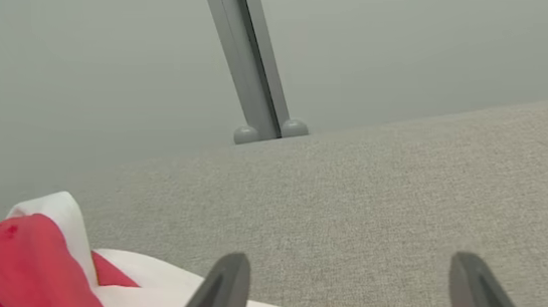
farther one between the surface at (x=417, y=62) and the surface at (x=65, y=164):
the surface at (x=65, y=164)
farther one between the surface at (x=543, y=122) and the surface at (x=138, y=289):
the surface at (x=543, y=122)
farther one between the surface at (x=516, y=279) and the surface at (x=119, y=208):
the surface at (x=119, y=208)
line length the surface at (x=24, y=65) to the surface at (x=417, y=62):
553 mm
